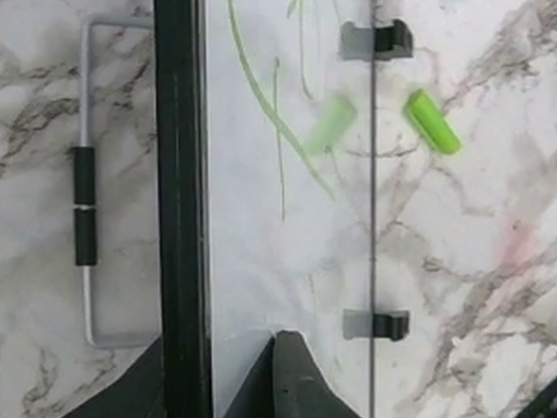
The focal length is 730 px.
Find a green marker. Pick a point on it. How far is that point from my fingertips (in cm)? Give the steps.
Where the fingertips would meet: at (228, 349), depth ≈ 14.9 cm
Green marker: at (422, 108), depth ≈ 40.7 cm
Ahead = object depth − fingertip depth = 40.7 − 14.9 = 25.8 cm
Right of the fingertips ≈ 9.8 cm
Down from the fingertips ≈ -10.2 cm
Distance = √(ahead² + right² + down²) = √(25.8² + 9.8² + (-10.2)²) = 29.4 cm
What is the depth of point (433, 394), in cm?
43.8
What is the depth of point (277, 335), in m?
0.14
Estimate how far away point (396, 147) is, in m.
0.41
